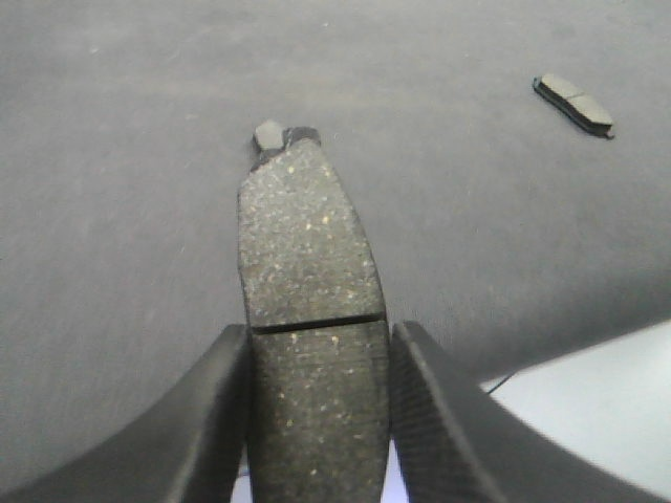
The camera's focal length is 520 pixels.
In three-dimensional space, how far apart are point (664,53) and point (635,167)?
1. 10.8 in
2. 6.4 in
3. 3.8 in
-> 1
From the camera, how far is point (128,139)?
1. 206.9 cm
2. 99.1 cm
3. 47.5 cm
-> 3
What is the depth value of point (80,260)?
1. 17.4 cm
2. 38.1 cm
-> 2
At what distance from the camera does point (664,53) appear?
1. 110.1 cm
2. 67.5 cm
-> 2
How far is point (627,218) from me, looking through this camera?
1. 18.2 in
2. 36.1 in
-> 1
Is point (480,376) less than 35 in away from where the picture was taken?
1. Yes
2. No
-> 1
